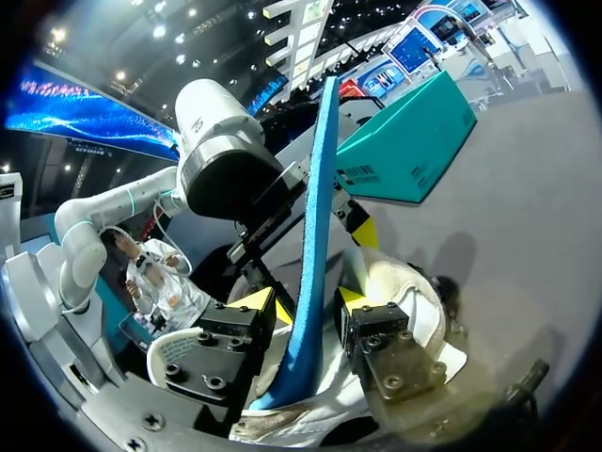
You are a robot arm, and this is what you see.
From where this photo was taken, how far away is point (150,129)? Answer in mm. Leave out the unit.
4110
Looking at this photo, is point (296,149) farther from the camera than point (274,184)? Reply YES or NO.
YES.
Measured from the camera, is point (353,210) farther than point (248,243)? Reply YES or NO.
NO.
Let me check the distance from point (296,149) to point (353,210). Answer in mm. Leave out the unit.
2451
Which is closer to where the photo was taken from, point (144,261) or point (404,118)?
point (404,118)
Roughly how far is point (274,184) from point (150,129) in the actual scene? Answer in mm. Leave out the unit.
6475
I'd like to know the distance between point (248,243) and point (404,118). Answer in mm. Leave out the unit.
298
